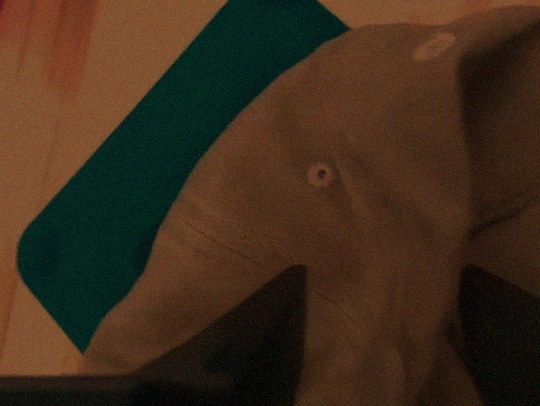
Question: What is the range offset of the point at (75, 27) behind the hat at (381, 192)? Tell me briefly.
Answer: Close to 211 mm.

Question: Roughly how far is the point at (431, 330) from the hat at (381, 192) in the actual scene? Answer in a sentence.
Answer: That's roughly 38 mm.

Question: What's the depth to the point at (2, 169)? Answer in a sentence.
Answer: Its depth is about 335 mm.

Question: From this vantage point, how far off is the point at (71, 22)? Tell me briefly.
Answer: Roughly 334 mm from the viewpoint.

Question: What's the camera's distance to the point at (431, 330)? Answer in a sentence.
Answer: The depth is 111 mm.

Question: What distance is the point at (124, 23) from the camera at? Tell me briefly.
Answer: Around 320 mm.

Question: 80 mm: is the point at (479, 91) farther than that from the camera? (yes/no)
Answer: yes

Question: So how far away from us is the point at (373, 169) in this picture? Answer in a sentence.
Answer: The camera is 122 mm from the point at (373, 169).

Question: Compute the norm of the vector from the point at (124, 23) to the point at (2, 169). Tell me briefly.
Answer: Close to 127 mm.

